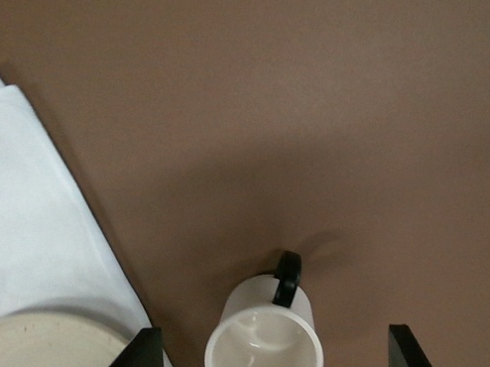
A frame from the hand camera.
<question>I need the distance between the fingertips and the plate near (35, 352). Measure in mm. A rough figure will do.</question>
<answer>Approx. 346 millimetres.</answer>
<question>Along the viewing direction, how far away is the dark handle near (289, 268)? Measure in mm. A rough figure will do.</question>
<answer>Approx. 343 millimetres.</answer>
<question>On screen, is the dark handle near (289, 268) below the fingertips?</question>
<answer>No.</answer>
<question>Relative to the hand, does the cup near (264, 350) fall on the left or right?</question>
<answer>Left.</answer>
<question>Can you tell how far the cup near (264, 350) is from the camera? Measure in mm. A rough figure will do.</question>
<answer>Approx. 398 millimetres.</answer>
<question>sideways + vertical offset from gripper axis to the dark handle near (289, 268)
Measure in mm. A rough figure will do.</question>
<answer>Right by 2 millimetres, down by 28 millimetres.</answer>
